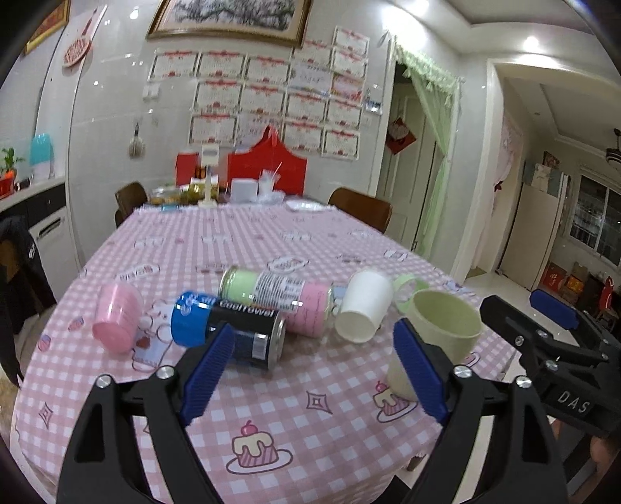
Prompt: distance from camera to the pink cup at (x=119, y=303)?
a: 0.30 metres
b: 0.20 metres
Response: b

Prompt: Work out how far the white paper cup at (x=369, y=293) is from the camera's viewpoint.
a: 0.30 metres
b: 0.19 metres
c: 0.08 metres
d: 0.12 metres
Response: a

Prompt: Determine the physical width of the white paper cup at (x=369, y=293).
a: 0.06 metres
b: 0.11 metres
Response: a

